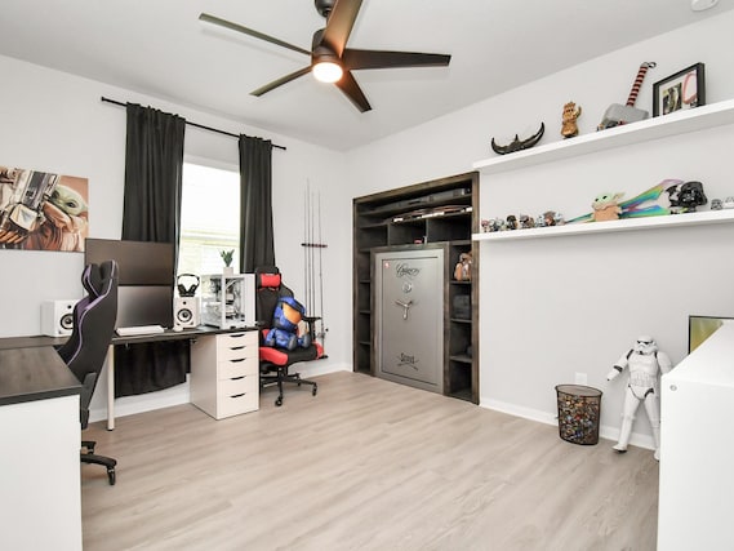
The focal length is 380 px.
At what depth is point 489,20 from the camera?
7.98 feet

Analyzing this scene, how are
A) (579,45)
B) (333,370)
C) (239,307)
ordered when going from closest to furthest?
(579,45) → (239,307) → (333,370)

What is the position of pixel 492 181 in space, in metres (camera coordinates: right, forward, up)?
(1.13, 3.53, 0.86)

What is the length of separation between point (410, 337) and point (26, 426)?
3379 millimetres

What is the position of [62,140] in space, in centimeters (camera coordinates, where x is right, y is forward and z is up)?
(-239, 289, 106)

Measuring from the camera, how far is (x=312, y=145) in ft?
15.1

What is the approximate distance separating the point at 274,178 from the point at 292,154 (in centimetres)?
40

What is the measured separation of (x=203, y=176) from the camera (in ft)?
12.3

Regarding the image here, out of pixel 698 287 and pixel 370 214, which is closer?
pixel 698 287

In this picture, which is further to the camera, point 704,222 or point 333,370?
point 333,370

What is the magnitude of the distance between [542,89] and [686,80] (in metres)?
0.96

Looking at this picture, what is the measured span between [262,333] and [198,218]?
4.29 ft

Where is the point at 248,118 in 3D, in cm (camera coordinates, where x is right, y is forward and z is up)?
(-121, 381, 159)

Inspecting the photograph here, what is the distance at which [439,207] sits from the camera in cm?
404

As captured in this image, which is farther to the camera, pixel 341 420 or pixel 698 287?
pixel 341 420

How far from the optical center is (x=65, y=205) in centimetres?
289

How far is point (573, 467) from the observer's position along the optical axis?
2389mm

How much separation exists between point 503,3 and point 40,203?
3481mm

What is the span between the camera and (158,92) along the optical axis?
325cm

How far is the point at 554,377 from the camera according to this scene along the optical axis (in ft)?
10.3

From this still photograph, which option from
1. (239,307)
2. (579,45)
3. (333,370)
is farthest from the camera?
(333,370)

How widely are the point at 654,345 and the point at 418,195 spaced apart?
2.62 m

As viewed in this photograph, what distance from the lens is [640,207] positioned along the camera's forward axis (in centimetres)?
269
